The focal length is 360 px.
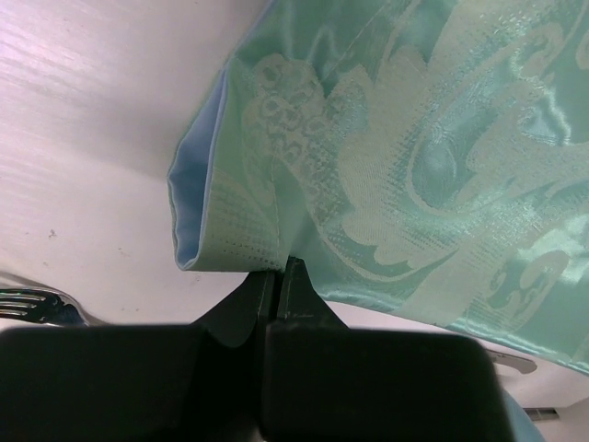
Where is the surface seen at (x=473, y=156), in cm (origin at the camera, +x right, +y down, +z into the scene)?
(7.9, -3.0, 15.8)

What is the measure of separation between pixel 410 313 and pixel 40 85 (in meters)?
0.208

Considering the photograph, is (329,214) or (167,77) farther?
(329,214)

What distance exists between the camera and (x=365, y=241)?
0.174m

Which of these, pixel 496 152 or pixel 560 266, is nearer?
pixel 496 152

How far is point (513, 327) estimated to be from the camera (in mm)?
260

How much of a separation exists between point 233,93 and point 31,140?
6.2cm

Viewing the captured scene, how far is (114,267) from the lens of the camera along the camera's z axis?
15.3 centimetres

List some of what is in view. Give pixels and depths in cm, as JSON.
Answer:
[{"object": "teal patterned cloth placemat", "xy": [414, 166], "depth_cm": 15.2}]

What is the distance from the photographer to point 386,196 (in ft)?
0.524

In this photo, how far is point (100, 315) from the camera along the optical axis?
0.570ft

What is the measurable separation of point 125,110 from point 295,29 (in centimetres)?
5.6

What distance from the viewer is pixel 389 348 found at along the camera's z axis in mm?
33

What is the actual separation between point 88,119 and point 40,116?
0.041 ft

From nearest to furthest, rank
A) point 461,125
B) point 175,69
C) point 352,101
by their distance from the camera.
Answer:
1. point 175,69
2. point 352,101
3. point 461,125

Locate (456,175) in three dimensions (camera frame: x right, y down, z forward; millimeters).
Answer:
(73, -22, 162)

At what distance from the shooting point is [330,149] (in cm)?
13.5

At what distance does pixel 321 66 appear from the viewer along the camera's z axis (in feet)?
0.371
